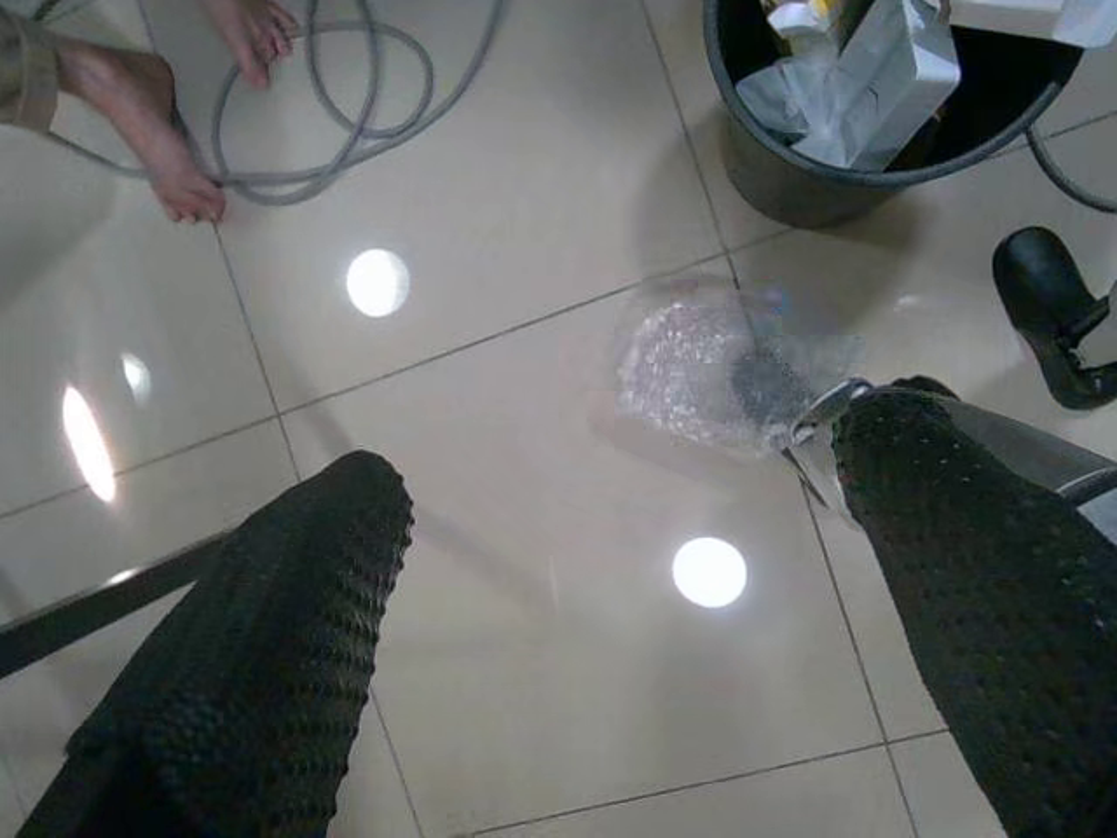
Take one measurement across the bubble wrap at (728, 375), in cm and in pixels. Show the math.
True size ≈ 16.2 cm
Endpoints: (698, 440), (766, 297)
Size in pixels = √((766 - 698)² + (440 - 297)²) = 158 px
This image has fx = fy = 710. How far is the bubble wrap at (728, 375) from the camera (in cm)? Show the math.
Depth = focal length × true size / size in pixels = 710 × 16.2 / 158 = 72.8 cm
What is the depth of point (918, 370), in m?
0.705
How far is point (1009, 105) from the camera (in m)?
0.492
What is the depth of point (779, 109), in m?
0.595
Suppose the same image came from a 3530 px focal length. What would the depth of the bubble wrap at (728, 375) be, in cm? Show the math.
Depth = focal length × true size / size in pixels = 3530 × 16.2 / 158 = 361.9 cm
